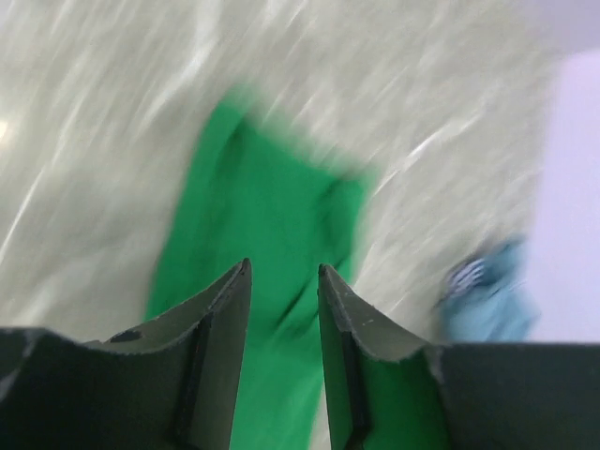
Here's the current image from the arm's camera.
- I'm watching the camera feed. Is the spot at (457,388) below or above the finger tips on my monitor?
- The spot at (457,388) appears below the finger tips in the frame.
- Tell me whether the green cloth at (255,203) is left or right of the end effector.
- For alignment with the green cloth at (255,203), the direction of travel is left.
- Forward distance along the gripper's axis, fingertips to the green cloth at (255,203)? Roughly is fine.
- The forward distance from the fingertips along the approach axis to the green cloth at (255,203) is 0.12m.
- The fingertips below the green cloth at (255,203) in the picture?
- Yes.
